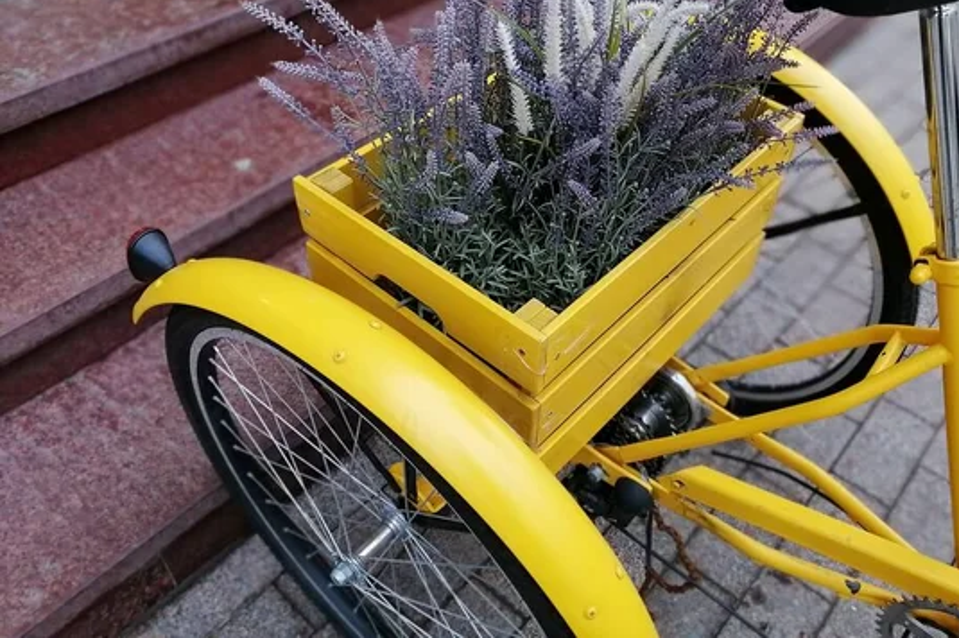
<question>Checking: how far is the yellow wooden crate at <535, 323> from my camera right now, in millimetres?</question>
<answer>1187 millimetres</answer>
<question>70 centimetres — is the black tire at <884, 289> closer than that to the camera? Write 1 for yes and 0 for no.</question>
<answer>0</answer>
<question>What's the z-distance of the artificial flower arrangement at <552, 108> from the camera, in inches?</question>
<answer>49.9 inches</answer>
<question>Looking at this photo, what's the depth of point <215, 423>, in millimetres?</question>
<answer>1506 millimetres</answer>
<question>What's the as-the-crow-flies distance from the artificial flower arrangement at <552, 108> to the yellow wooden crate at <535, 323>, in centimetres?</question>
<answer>21.8 centimetres</answer>
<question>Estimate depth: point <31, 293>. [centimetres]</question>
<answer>158.4 centimetres</answer>
